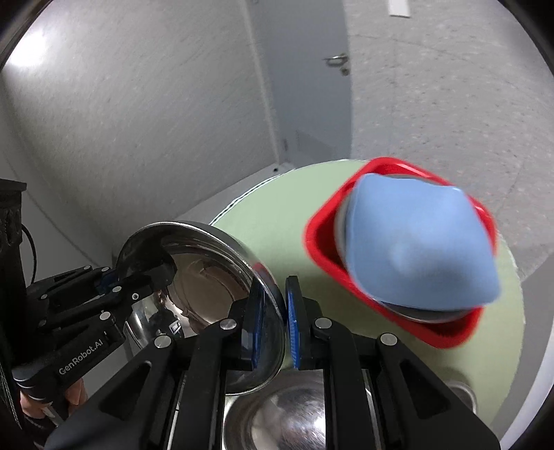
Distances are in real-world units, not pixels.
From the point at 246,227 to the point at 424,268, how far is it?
0.26 metres

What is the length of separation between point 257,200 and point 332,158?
1.14 meters

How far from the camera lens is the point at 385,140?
0.86 m

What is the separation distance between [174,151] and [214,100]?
48.5 cm

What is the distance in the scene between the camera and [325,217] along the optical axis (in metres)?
0.23

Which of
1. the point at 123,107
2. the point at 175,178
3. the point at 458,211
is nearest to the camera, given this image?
the point at 458,211

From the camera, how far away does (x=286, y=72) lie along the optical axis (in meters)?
1.16

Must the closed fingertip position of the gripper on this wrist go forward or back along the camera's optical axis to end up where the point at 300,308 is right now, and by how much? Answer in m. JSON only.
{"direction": "back", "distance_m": 0.041}

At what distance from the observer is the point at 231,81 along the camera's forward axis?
1277 millimetres

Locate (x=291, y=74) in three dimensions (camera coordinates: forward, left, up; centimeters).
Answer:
(113.5, -10.8, 98.3)

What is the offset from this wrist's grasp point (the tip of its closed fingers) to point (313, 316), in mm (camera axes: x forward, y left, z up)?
(-44, -16, -2)

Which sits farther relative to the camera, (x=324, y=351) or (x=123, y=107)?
(x=123, y=107)

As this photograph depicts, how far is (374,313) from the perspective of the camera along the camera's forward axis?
0.22m

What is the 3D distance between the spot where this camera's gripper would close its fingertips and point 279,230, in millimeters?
196

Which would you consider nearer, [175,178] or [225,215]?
[225,215]

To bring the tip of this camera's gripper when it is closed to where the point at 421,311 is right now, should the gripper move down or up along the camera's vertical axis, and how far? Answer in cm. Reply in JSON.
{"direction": "down", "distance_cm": 3.0}

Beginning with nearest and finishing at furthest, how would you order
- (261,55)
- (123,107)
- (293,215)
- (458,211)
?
(458,211), (293,215), (123,107), (261,55)

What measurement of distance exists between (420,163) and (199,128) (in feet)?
4.69

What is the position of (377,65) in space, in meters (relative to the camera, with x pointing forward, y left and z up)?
(0.614, -0.420, 0.658)

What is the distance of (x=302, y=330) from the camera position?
0.07 meters

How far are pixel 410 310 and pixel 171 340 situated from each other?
16.5 centimetres

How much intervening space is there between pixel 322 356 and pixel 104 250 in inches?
84.84

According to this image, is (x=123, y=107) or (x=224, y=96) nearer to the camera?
(x=123, y=107)

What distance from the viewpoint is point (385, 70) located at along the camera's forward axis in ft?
1.97

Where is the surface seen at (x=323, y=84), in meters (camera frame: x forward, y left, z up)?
(0.995, -0.275, 0.795)

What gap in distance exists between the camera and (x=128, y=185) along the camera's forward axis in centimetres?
135.9

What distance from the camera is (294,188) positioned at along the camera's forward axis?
37.3 cm
